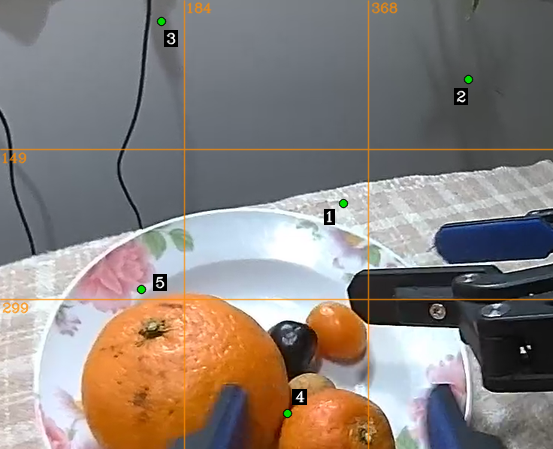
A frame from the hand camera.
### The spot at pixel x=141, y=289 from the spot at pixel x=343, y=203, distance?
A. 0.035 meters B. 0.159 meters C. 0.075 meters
B

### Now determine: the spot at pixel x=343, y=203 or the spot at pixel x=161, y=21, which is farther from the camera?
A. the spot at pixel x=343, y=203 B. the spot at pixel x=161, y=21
B

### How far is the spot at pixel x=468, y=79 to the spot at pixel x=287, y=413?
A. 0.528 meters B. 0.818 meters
A

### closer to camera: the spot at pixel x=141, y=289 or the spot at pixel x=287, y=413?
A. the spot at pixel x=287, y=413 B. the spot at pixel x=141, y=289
A

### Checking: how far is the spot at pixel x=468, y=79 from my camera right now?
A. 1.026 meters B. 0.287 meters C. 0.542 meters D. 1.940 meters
C

